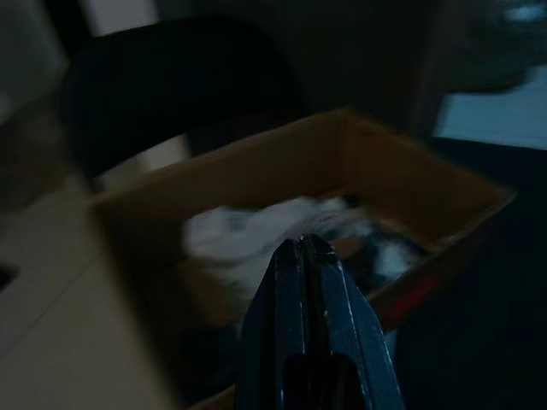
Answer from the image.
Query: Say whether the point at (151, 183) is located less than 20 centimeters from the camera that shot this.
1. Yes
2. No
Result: 2
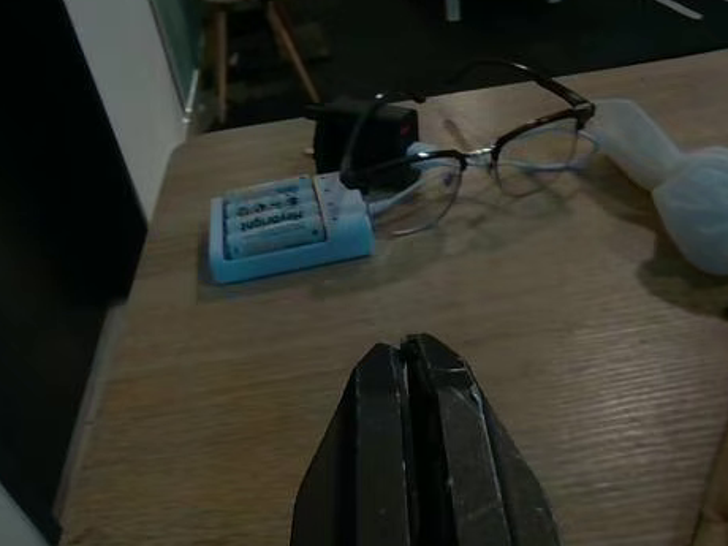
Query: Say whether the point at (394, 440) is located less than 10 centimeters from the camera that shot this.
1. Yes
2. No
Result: 1
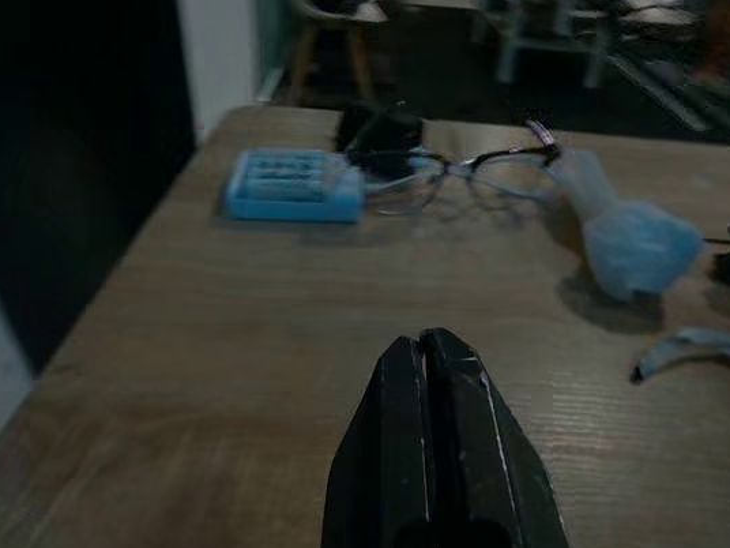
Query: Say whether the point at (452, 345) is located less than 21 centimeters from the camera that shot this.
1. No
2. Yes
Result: 2
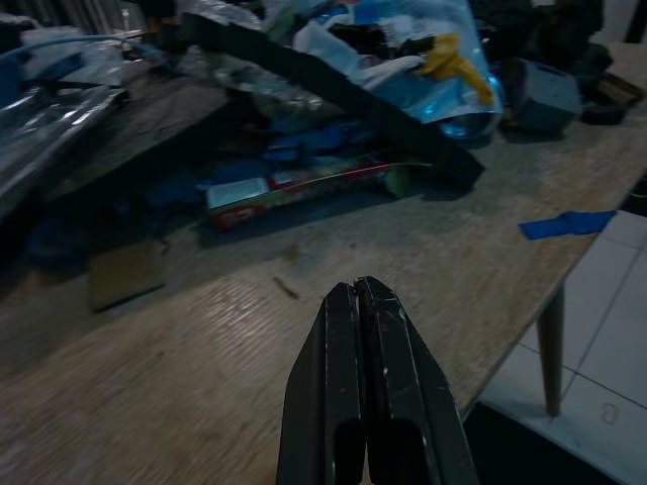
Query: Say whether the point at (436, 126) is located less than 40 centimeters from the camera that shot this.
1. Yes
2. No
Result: 1
